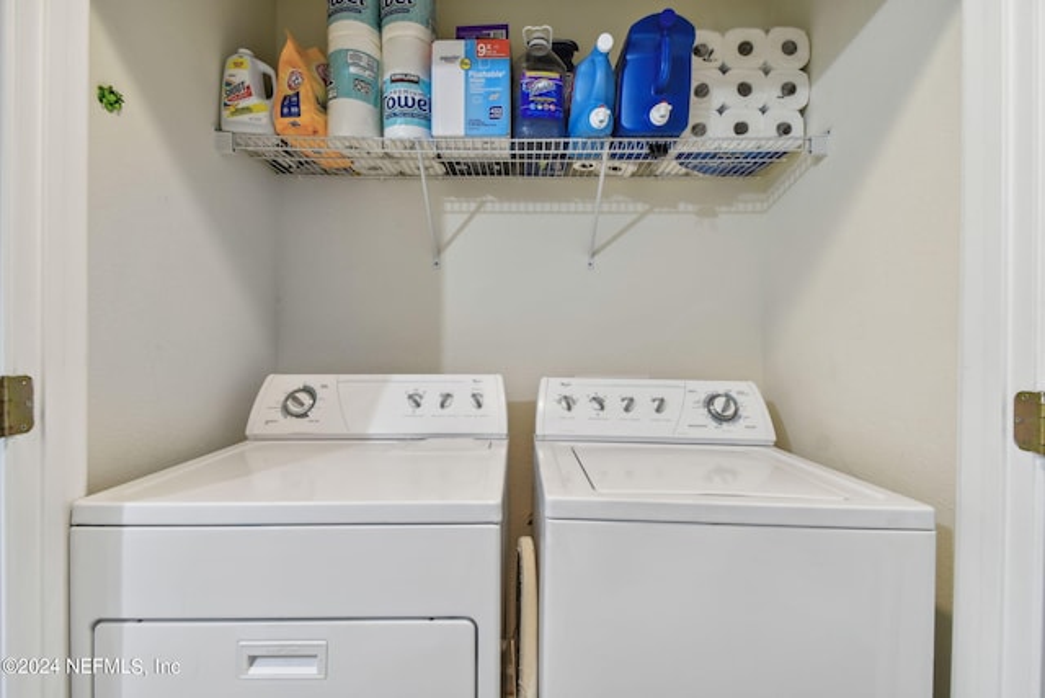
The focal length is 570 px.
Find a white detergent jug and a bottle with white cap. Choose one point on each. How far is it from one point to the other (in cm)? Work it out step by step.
White detergent jug: at (247, 95), depth ≈ 149.3 cm
Bottle with white cap: at (595, 92), depth ≈ 147.0 cm
Gap across the image ≈ 91.4 cm
Depth gap = 149.3 − 147.0 = 2.3 cm
Distance = √(gap across the image² + depth gap²) = √(91.4² + 2.3²) = 91.4 cm
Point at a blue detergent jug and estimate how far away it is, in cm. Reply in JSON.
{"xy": [655, 77], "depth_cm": 144.7}
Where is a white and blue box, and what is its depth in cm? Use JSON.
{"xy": [471, 89], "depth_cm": 149.1}
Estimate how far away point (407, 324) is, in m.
1.843
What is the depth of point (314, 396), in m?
1.602
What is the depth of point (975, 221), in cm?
95.3
